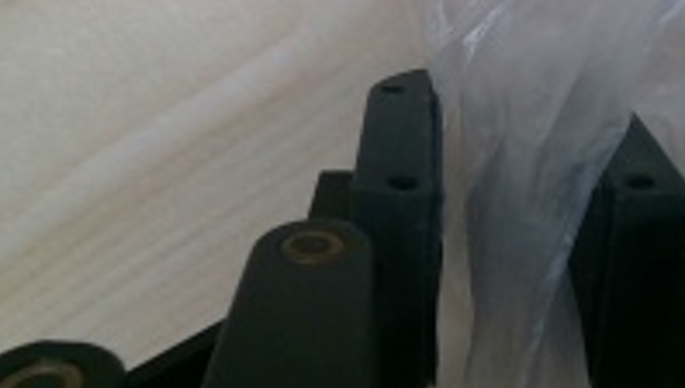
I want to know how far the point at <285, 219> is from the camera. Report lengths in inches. Around 4.9 in.
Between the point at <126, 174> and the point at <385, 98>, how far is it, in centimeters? About 5.2 cm apart.
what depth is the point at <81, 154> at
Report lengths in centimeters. Roughly 12.9 cm.
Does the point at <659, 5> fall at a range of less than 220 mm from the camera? Yes.
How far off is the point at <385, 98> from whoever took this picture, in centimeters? I'd say 9.7 cm.
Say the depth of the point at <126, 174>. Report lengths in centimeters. 12.8 cm or so.
